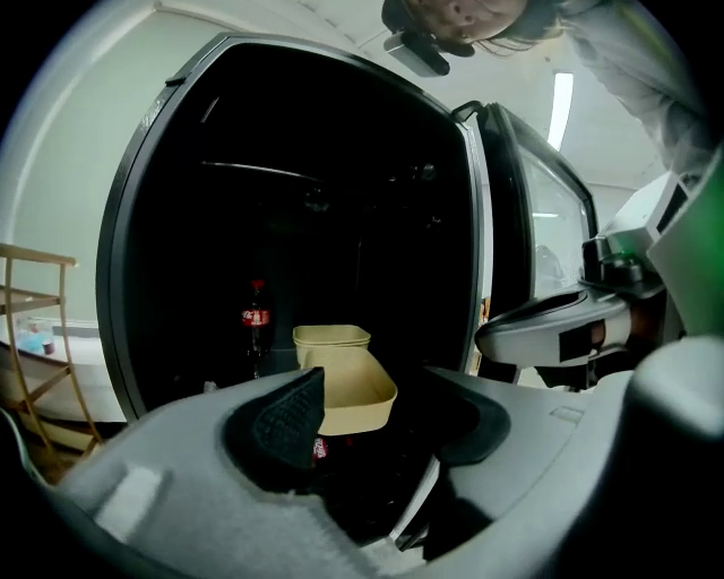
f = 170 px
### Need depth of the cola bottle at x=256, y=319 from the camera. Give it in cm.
30.4 cm

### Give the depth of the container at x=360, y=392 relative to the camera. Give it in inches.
10.9 in

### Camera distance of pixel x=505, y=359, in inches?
3.9 in

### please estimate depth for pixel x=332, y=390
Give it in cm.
27.7 cm

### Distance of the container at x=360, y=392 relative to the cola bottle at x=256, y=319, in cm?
24.4 cm

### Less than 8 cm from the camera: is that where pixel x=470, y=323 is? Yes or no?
No

